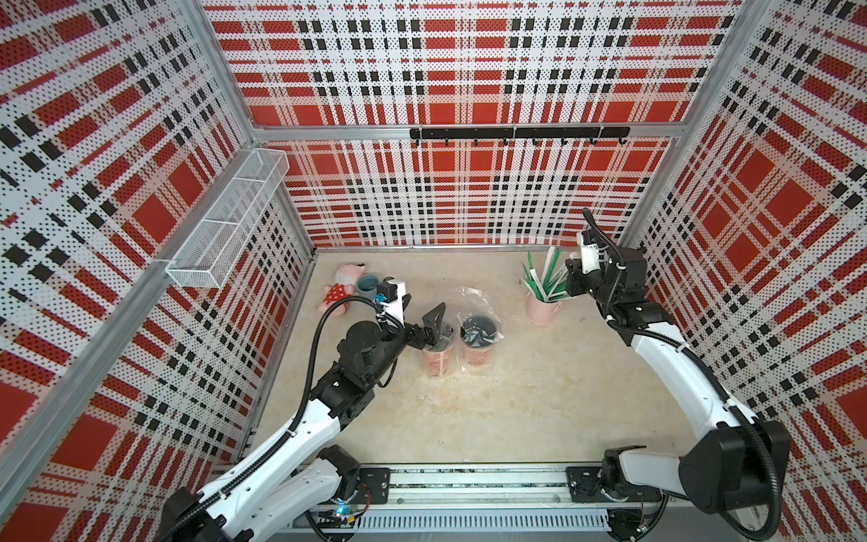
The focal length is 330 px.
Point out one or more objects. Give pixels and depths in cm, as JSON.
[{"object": "white wire mesh basket", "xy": [227, 218], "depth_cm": 77.5}]
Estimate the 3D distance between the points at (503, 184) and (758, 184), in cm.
62.7
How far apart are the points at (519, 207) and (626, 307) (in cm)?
66.0
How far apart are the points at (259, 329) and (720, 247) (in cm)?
126.1
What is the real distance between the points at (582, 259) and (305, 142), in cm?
82.3
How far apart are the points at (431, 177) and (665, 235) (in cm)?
76.0
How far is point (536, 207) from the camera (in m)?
1.173
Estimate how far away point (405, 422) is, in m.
0.844
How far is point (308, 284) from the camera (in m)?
1.150
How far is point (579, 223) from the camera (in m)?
1.207
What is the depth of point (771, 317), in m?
0.694
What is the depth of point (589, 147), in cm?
98.0
